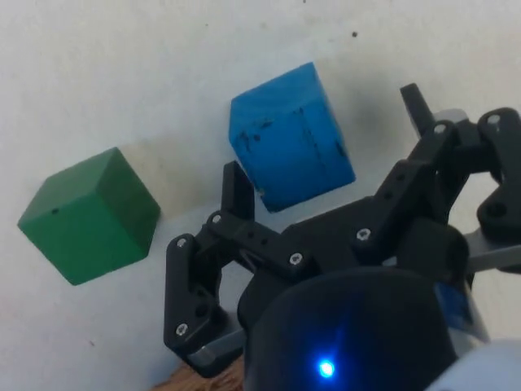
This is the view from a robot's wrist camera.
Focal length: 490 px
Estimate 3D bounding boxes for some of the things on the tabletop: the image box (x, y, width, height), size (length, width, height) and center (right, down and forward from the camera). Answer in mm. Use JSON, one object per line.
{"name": "blue cube", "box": [229, 63, 126, 149], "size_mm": [50, 49, 52], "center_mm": [16, -33, 263]}
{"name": "green cube", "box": [18, 148, 142, 137], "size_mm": [50, 50, 51], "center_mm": [-95, 9, 288]}

